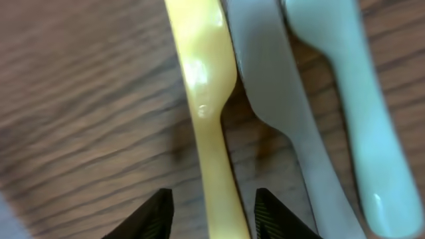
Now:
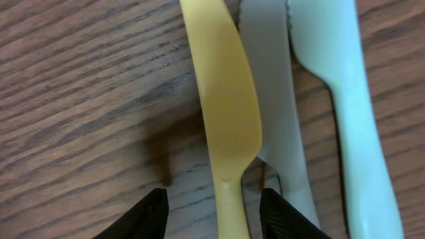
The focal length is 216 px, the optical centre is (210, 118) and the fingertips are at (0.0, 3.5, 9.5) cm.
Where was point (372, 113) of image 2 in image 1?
[377, 83]
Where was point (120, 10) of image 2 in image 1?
out of view
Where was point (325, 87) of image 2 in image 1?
[323, 59]
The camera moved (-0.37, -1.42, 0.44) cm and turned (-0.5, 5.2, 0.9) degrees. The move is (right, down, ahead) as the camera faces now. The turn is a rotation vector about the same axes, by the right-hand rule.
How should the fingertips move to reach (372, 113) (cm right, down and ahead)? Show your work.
Match in image 1: (377, 83)
Lens distortion: small
Without the rotation = (377, 83) rotated by (0.5, -5.2, -0.9) degrees = (347, 81)
Disparity in y = 81 − 113 = -32 px
Pixels from centre = 81 − 118 = -37 px
Depth = (focal length × move down − pixels from centre × move ahead) / disparity = (216 × (-1.42) − (-37) × 0.44) / (-32) = (-306.72 − (-16.28)) / (-32) = -290.44 / (-32) = 9.1 cm
Right of the camera = (x − centre x) × depth / focal length = (372 − 210) × 9.1 / 216 = 6.8 cm
Down from the camera = (y − centre y) × depth / focal length = (113 − 118) × 9.1 / 216 = -0.2 cm
From the fingertips = (right, down, depth) − fingertips = (6.8, -0.2, 9.1) − (0.0, 3.5, 9.5) = (6.8, -3.7, -0.4) cm
Would the fingertips close on that exact spot? no
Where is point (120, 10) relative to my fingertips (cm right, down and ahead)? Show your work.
Match in image 1: out of view, so can't triangulate
Depth by eye ≈ 7.8 cm
Right of the camera = (x − centre x) × depth / focal length = (120 − 210) × 7.8 / 216 = -3.2 cm
Down from the camera = (y − centre y) × depth / focal length = (10 − 118) × 7.8 / 216 = -3.9 cm
From the fingertips = (right, down, depth) − fingertips = (-3.2, -3.9, 7.8) − (0.0, 3.5, 9.5) = (-3.2, -7.4, -1.7) cm
Would the fingertips close on that exact spot? no
